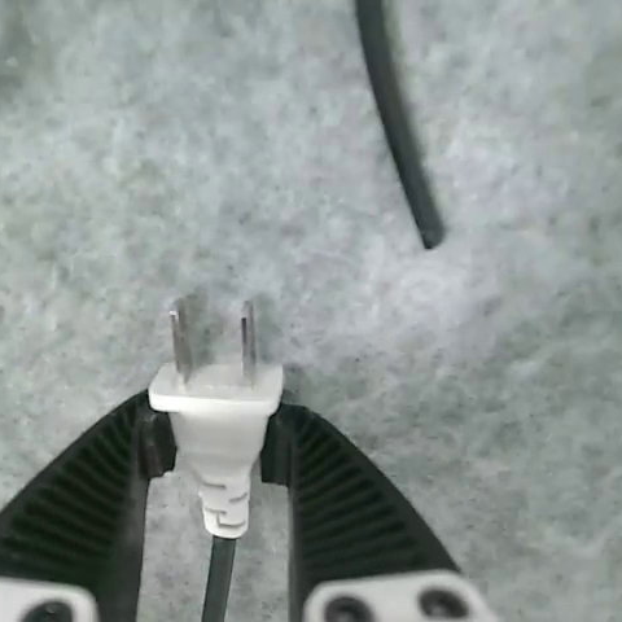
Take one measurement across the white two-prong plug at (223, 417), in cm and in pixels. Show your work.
Real size: about 2.5 cm
Edges: (149, 398), (266, 428)
Size in pixels = sqrt((266 - 149)^2 + (428 - 398)^2) = 121 px
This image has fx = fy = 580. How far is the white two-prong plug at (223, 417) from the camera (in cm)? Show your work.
Distance = focal length * real size / size in pixels = 580 * 2.5 / 121 = 12.0 cm
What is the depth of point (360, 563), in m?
0.085
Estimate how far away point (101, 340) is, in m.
0.125
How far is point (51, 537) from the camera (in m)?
0.088
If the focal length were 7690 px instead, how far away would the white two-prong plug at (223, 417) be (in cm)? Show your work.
Distance = focal length * real size / size in pixels = 7690 * 2.5 / 121 = 158.9 cm
